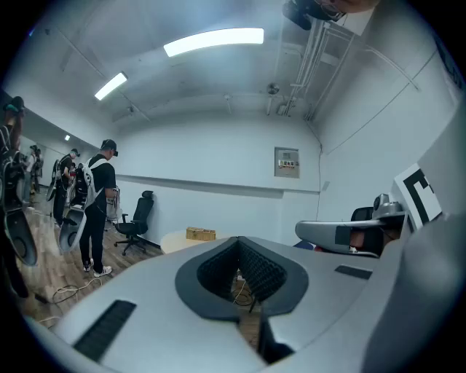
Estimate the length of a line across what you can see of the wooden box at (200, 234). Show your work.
Actual size ≈ 28.7 cm
Edges: (186, 232), (215, 236)
Size in pixels = √((215 − 186)² + (236 − 232)²) = 29 px
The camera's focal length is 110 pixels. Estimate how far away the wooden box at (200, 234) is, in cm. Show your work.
Depth = focal length × actual size / size in pixels = 110 × 28.7 / 29 = 108.9 cm
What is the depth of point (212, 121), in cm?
201.8
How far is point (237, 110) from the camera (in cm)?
202.7
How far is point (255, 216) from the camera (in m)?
1.792
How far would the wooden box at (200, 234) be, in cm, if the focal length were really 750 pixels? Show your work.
Depth = focal length × actual size / size in pixels = 750 × 28.7 / 29 = 742.2 cm
